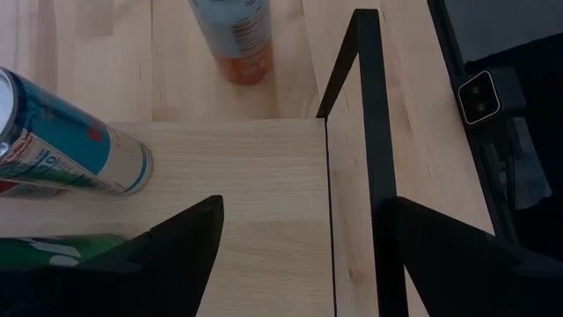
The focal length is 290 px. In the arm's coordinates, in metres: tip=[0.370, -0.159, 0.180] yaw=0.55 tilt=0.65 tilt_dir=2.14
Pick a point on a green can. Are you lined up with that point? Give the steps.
Green can: at (59, 251)
Where the gripper would land if lowered vertically: (298, 233)
Offset right in the picture ≈ -0.136 m
Offset up in the picture ≈ -0.015 m
Picture right, in the arm's axes = (cos(yaw), sin(yaw)) = (cos(0.55), sin(0.55)) = (0.853, 0.523)
Picture up, in the arm's axes = (-sin(yaw), cos(yaw)) = (-0.523, 0.853)
Move = offset right × picture right + offset up × picture up = -0.136 × (0.853, 0.523) + (-0.015) × (-0.523, 0.853) = (-0.108, -0.084) m
Goal = tip + move = (0.370, -0.159) + (-0.108, -0.084) = (0.262, -0.243) m
Length of the move = √((-0.108)² + (-0.084)²) = 0.137 m
Lined up (within 0.02 m)? 0.137 ≥ 0.02, so no
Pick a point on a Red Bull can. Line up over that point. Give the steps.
Red Bull can: at (63, 152)
Where the gripper would land if lowered vertically: (298, 233)
Offset right in the picture ≈ -0.134 m
Offset up in the picture ≈ 0.038 m
Picture right, in the arm's axes = (cos(yaw), sin(yaw)) = (cos(0.55), sin(0.55)) = (0.853, 0.523)
Picture up, in the arm's axes = (-sin(yaw), cos(yaw)) = (-0.523, 0.853)
Move = offset right × picture right + offset up × picture up = -0.134 × (0.853, 0.523) + 0.038 × (-0.523, 0.853) = (-0.134, -0.038) m
Goal = tip + move = (0.370, -0.159) + (-0.134, -0.038) = (0.236, -0.197) m
Length of the move = √((-0.134)² + (-0.038)²) = 0.139 m
Lined up to begin with (within 0.02 m)? 0.139 ≥ 0.02, so no
